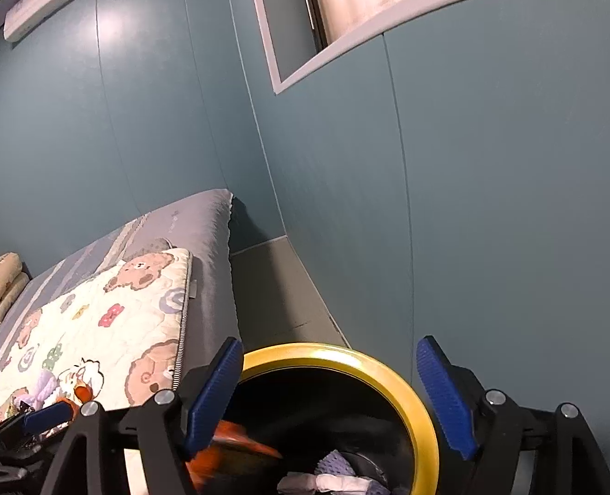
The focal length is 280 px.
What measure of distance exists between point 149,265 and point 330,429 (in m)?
0.60

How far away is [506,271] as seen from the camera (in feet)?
0.60

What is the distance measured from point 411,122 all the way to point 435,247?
0.14 meters

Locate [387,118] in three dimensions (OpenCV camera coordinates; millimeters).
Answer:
(89, -147, 287)

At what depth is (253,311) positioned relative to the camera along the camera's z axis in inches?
51.22

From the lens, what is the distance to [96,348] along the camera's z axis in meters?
0.44

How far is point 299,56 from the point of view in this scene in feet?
2.54

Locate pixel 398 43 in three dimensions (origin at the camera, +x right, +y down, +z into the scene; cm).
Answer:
(8.4, -19.9, 21.1)

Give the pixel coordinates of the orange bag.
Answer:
(237, 455)

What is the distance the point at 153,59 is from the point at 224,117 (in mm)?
636

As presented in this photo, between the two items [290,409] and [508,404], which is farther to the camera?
[290,409]

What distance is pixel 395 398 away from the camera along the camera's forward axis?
9.04 inches

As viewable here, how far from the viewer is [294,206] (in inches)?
47.28

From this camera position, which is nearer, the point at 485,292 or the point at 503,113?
the point at 503,113

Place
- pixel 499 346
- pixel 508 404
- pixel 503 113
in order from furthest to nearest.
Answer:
pixel 499 346 → pixel 503 113 → pixel 508 404

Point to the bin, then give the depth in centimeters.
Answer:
[426,427], 18.9 centimeters

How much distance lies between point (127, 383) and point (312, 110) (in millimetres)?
603

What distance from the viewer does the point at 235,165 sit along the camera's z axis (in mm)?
1651

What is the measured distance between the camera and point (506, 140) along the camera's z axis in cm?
14.5
